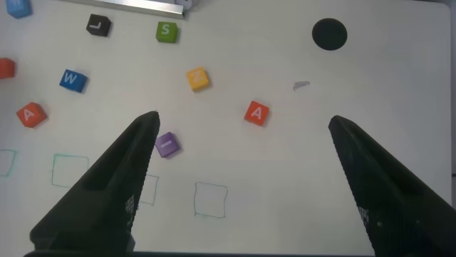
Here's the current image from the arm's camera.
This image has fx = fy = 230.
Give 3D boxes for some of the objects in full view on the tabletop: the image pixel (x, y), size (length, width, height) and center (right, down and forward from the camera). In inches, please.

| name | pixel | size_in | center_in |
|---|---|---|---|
| red letter cube | [32, 114] | [1.4, 1.3, 0.6] | [-12.4, -0.8, 14.6] |
| blue letter cube | [71, 80] | [1.3, 1.2, 0.6] | [-9.9, -3.0, 14.9] |
| green letter cube | [166, 31] | [1.3, 1.2, 0.7] | [-4.0, -6.3, 15.3] |
| black letter cube | [97, 25] | [1.3, 1.3, 0.7] | [-8.7, -6.8, 15.5] |

